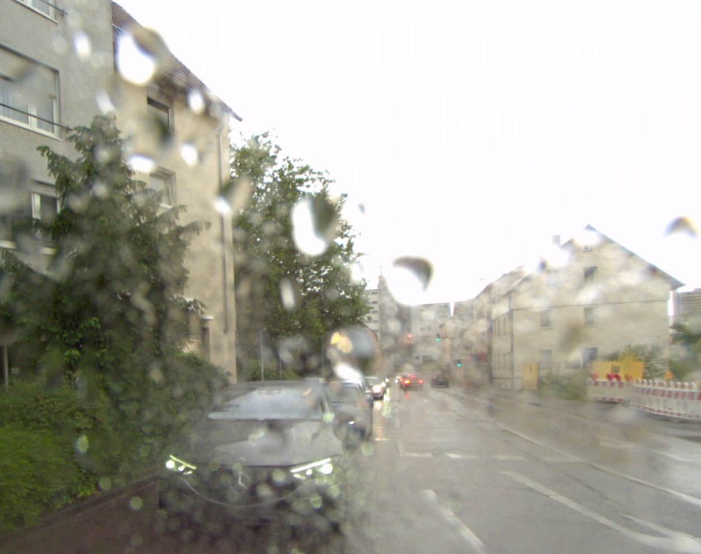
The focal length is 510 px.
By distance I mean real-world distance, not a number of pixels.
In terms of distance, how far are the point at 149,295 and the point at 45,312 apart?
1.68 metres

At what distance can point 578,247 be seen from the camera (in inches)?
1667

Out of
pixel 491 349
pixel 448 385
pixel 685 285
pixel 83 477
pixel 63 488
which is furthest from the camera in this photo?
pixel 448 385

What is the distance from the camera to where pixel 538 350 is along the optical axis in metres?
41.3

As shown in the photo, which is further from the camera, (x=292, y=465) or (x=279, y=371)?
(x=279, y=371)

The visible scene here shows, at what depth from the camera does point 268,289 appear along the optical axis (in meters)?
24.5

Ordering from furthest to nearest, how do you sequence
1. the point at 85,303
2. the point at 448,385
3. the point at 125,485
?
the point at 448,385 → the point at 85,303 → the point at 125,485

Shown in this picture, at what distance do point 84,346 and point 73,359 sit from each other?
426mm

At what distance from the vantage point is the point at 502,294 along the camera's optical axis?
46902 millimetres

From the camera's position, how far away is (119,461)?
6.12 metres

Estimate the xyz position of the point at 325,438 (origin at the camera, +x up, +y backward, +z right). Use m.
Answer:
(-1.74, -5.42, -0.28)

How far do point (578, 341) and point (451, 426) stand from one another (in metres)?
27.5

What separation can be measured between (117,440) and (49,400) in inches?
60.9

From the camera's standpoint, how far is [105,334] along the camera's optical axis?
294 inches

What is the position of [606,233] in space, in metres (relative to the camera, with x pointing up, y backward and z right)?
(2.42, -42.02, 16.89)

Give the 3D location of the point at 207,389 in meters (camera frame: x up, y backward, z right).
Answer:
(-2.52, -11.11, -3.30)

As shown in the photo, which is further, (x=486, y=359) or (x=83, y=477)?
(x=486, y=359)

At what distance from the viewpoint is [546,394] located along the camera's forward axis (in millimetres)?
33625

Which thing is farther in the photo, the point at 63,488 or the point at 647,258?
the point at 647,258

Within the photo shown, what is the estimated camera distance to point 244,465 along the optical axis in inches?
176

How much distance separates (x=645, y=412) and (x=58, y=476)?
22.1 m

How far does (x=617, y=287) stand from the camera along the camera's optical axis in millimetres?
41594

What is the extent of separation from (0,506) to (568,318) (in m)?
42.0
